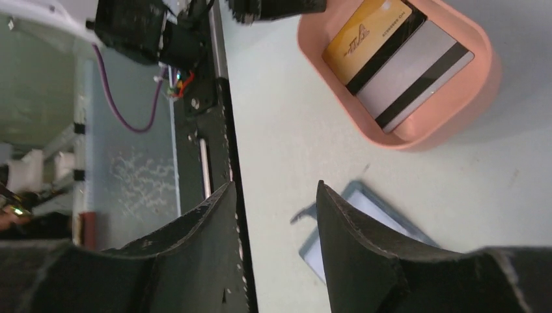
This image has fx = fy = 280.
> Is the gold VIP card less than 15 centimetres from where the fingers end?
nope
